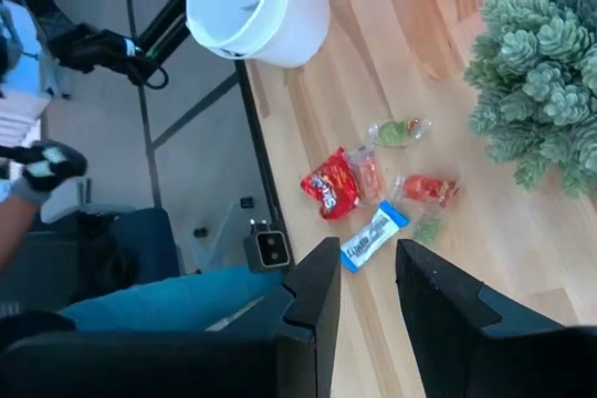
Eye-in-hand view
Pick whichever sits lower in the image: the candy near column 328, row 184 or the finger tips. the finger tips
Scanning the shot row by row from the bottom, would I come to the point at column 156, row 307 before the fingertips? yes
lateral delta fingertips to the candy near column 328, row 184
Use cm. left by 2.7
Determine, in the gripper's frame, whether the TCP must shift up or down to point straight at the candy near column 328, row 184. down
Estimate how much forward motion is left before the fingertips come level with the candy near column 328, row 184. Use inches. 11.7
